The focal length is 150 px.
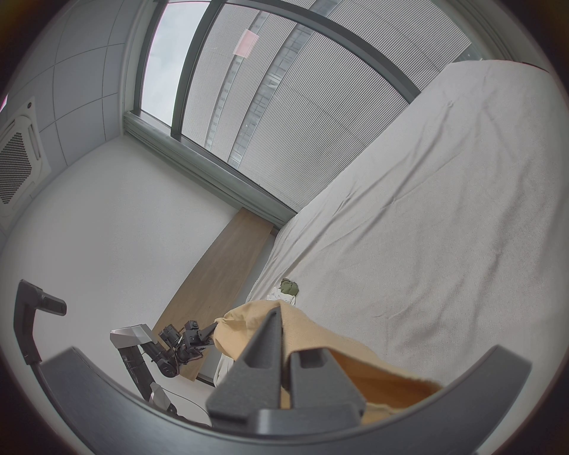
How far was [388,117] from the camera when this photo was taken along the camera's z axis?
2.650 feet

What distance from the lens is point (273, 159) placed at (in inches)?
51.91

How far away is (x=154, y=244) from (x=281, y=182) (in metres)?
1.248

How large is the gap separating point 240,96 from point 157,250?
1.410 m

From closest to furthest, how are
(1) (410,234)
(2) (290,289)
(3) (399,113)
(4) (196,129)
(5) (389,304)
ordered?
1. (5) (389,304)
2. (1) (410,234)
3. (2) (290,289)
4. (3) (399,113)
5. (4) (196,129)

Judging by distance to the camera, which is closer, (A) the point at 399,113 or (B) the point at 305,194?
(A) the point at 399,113

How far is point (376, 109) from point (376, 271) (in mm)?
1132

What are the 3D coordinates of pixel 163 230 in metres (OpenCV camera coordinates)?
(-1.034, 0.016, 1.105)

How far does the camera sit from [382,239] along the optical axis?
36.5 centimetres

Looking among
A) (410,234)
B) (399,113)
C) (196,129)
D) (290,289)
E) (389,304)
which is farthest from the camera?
(196,129)

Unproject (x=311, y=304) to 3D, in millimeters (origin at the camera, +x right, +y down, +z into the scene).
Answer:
(91, 250, 470)

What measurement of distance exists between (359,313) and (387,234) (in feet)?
0.701

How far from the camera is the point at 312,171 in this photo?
50.23 inches

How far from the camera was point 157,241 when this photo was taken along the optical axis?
3.388 feet

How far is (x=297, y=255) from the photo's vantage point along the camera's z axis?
2.597 ft

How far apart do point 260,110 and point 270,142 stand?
0.935 ft

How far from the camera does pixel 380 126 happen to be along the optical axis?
867 mm

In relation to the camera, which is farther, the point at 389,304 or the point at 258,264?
the point at 258,264

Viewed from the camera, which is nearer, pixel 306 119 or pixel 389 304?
pixel 389 304

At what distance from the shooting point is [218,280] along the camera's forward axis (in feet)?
3.566

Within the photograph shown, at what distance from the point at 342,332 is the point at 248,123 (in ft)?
4.874

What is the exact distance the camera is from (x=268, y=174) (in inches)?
56.48

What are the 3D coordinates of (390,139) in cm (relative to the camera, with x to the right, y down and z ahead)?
(53.6, -44.9, 60.9)
